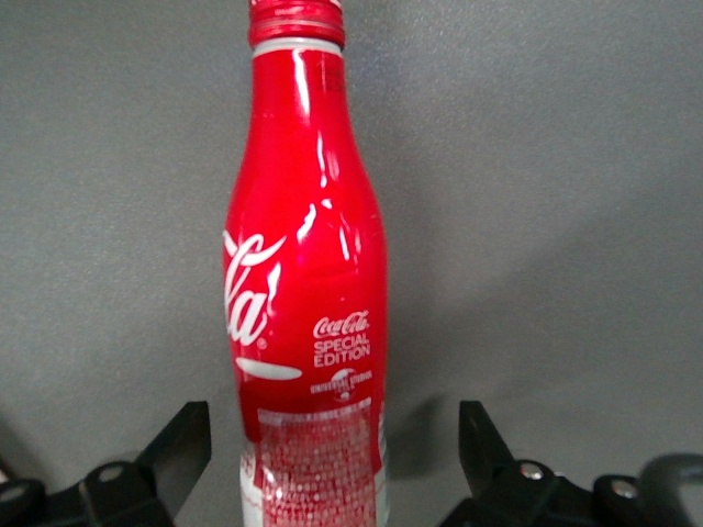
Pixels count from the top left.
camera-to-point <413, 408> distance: 164 mm
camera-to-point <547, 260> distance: 155 mm
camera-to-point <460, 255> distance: 155 mm
